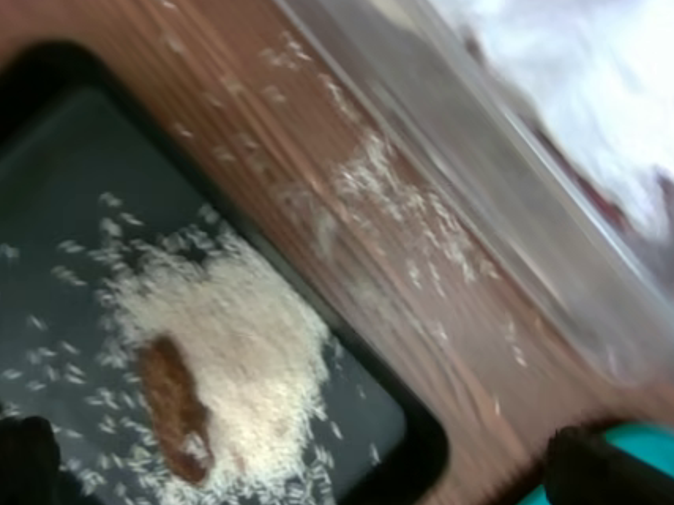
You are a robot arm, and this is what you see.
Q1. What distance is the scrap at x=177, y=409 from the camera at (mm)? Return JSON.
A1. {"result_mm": 256}

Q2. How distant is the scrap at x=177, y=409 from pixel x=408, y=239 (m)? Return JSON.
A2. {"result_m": 0.149}

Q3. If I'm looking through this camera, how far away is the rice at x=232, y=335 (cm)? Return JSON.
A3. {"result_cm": 26.0}

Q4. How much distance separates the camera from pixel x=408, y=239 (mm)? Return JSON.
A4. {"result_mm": 276}

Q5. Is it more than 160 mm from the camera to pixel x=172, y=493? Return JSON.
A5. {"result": true}

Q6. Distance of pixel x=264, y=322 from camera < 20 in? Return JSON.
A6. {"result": true}

